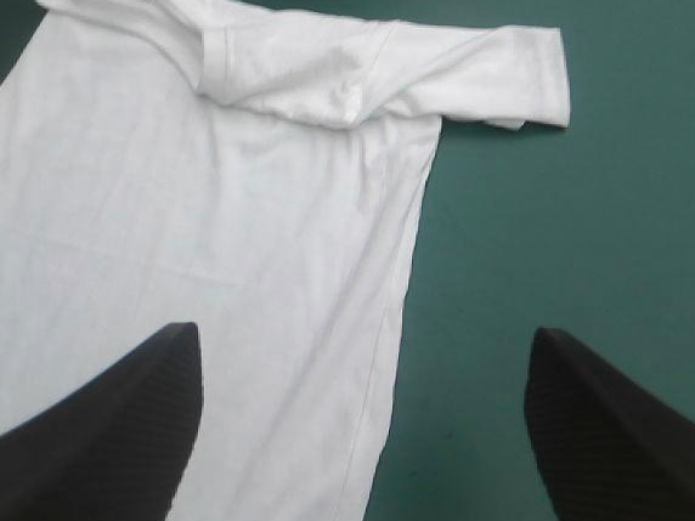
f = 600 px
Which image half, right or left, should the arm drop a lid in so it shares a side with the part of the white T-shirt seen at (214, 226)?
left
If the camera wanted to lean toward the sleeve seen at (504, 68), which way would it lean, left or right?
right
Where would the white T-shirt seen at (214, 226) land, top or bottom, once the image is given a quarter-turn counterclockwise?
bottom
